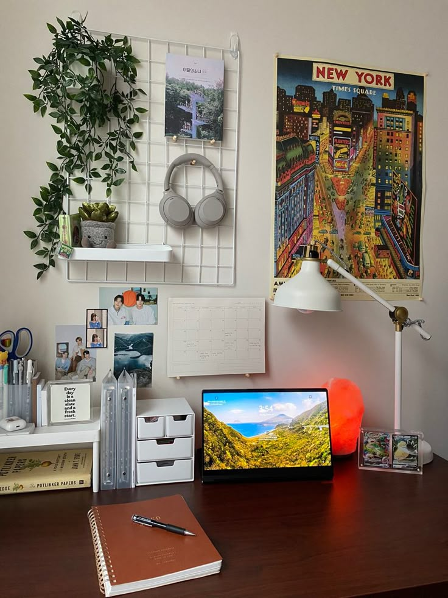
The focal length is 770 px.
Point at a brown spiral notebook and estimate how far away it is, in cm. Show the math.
Location: (149, 545)
Edges: (93, 544), (215, 548)
Apparent span = sqrt((215 - 93)^2 + (548 - 544)^2) = 122 px
True span ≈ 23.4 cm
Depth = focal length * true span / apparent span = 770 * 23.4 / 122 = 147.7 cm
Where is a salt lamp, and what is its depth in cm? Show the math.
Location: (344, 414)
Edges: (343, 378), (346, 454)
Apparent span = sqrt((346 - 343)^2 + (454 - 378)^2) = 76 px
True span ≈ 19.1 cm
Depth = focal length * true span / apparent span = 770 * 19.1 / 76 = 193.5 cm
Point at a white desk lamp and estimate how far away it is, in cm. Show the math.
Location: (330, 300)
Edges: (301, 267), (431, 459)
Apparent span = sqrt((431 - 301)^2 + (459 - 267)^2) = 232 px
True span ≈ 55.4 cm
Depth = focal length * true span / apparent span = 770 * 55.4 / 232 = 183.9 cm
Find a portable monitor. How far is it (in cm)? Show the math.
Location: (265, 434)
Edges: (203, 436), (329, 433)
Apparent span = sqrt((329 - 203)^2 + (436 - 433)^2) = 126 px
True span ≈ 29.7 cm
Depth = focal length * true span / apparent span = 770 * 29.7 / 126 = 181.5 cm
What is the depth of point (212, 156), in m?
1.948
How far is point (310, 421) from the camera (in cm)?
186.1
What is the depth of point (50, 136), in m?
1.839
